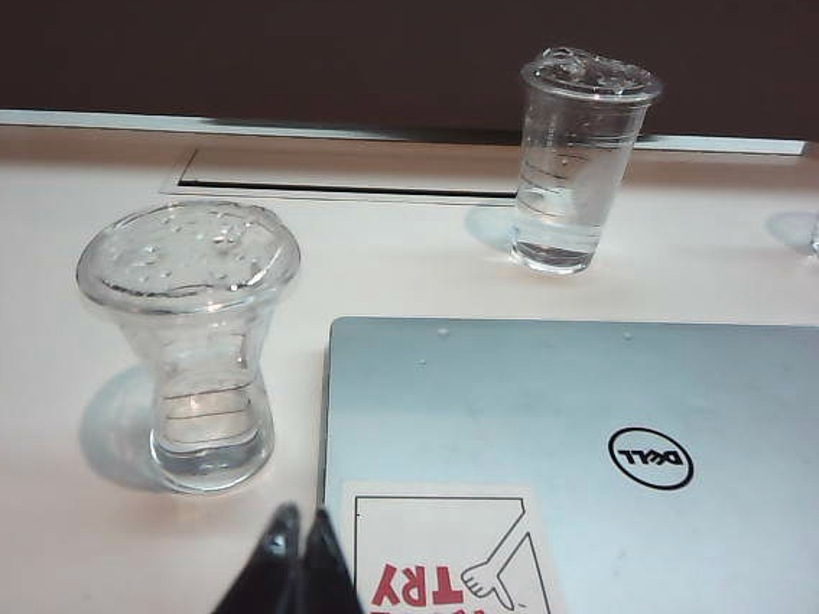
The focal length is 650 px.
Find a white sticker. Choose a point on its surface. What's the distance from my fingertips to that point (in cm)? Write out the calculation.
Where the fingertips would meet: at (304, 532), depth ≈ 9.5 cm
White sticker: at (451, 556), depth ≈ 27.8 cm
Ahead = object depth − fingertip depth = 27.8 − 9.5 = 18.3 cm
Right of the fingertips ≈ 4.4 cm
Down from the fingertips ≈ 8.4 cm
Distance = √(ahead² + right² + down²) = √(18.3² + 4.4² + 8.4²) = 20.6 cm
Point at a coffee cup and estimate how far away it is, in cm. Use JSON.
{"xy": [191, 348], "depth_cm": 26.4}
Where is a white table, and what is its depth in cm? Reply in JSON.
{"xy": [25, 296], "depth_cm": 45.6}
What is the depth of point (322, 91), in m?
0.70
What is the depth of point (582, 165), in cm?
46.2
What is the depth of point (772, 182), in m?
0.68
